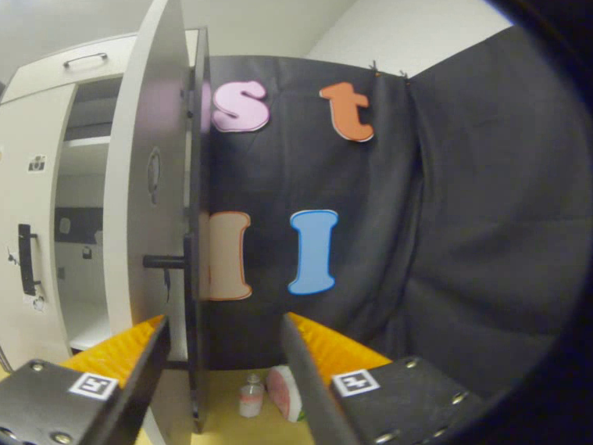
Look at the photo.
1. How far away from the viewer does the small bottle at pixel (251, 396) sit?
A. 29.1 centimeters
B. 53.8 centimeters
B. 53.8 centimeters
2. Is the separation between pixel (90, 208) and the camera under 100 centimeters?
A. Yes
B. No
A. Yes
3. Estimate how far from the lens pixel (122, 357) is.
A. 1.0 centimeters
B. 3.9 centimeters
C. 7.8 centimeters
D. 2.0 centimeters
C. 7.8 centimeters
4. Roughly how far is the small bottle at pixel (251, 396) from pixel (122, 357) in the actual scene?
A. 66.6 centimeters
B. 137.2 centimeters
A. 66.6 centimeters
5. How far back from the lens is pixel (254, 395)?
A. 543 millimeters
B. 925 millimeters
A. 543 millimeters
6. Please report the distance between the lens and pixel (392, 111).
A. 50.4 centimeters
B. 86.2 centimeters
B. 86.2 centimeters
